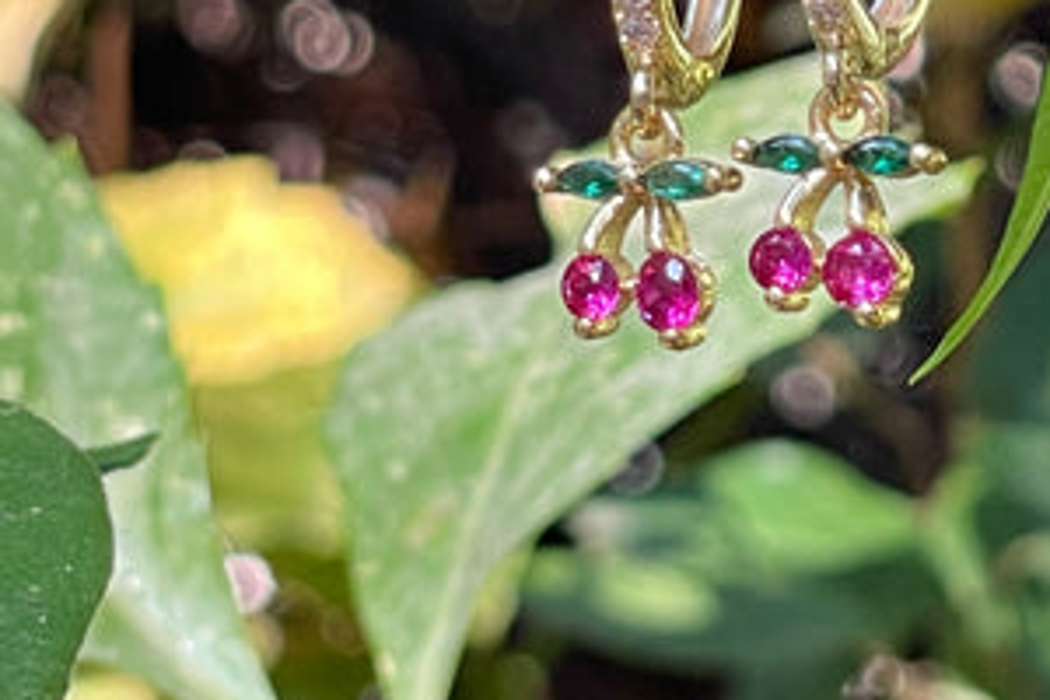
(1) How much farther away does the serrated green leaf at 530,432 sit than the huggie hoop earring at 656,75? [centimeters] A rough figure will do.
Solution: 4 cm.
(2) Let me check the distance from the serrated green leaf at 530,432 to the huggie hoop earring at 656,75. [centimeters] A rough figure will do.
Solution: 5 cm.
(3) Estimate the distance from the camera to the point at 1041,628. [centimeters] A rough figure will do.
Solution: 29 cm.
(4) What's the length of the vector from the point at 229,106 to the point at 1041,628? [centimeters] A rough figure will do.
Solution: 10 cm.
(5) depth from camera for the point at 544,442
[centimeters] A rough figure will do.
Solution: 20 cm.
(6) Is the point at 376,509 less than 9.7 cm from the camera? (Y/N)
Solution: N.
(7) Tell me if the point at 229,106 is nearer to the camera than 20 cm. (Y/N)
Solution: N.
